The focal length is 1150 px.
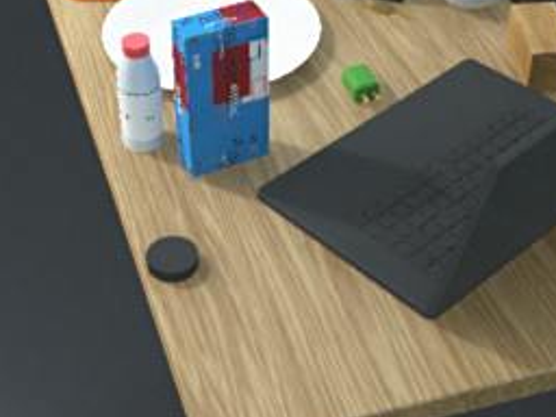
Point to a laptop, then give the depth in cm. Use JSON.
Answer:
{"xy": [441, 157], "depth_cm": 119.0}

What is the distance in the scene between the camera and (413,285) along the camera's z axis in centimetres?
106.0

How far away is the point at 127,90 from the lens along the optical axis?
45.66 inches

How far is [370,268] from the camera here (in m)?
1.075

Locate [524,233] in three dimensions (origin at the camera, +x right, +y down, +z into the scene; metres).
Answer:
(0.219, 0.021, 1.065)

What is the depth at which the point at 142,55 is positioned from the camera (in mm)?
1139

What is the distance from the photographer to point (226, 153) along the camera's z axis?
3.876ft

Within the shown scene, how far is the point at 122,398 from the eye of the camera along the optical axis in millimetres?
1782

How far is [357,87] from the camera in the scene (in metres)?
1.261

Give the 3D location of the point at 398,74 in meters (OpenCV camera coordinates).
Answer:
(0.136, -0.152, 1.316)

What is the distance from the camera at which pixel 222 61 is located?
1.103m

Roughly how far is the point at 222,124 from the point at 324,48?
25.1 cm

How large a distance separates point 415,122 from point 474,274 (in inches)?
9.71

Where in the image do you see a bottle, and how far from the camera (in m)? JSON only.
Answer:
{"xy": [140, 94], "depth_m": 1.161}
